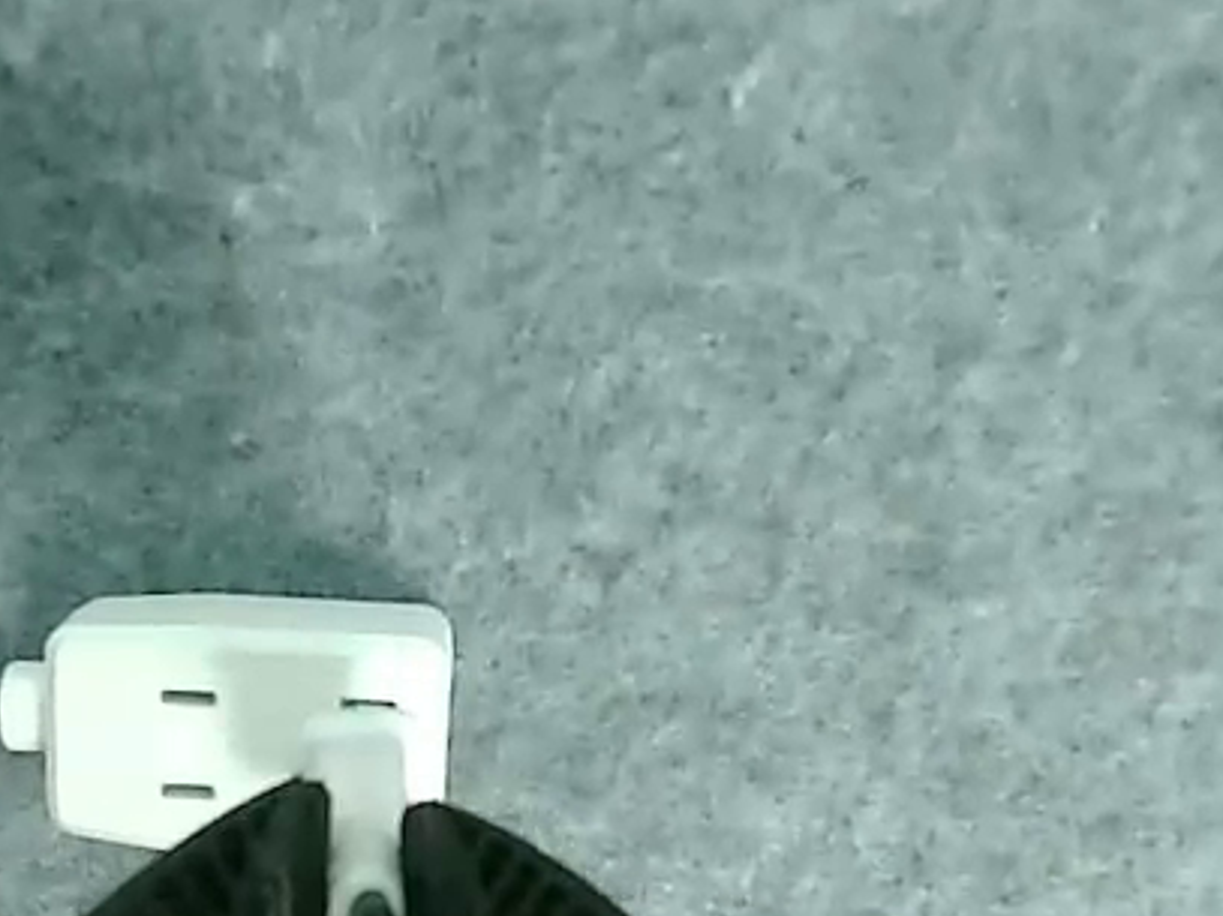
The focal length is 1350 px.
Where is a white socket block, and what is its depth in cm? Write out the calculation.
Pixel: (172, 704)
Edges: (1, 722), (449, 722)
Size in the image = 449 - 1 = 448 px
Actual size: about 5.2 cm
Distance from the camera = focal length * actual size / size in the image = 1350 * 5.2 / 448 = 15.7 cm
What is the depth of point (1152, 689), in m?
0.180
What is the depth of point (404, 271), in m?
0.169
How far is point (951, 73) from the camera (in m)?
0.163
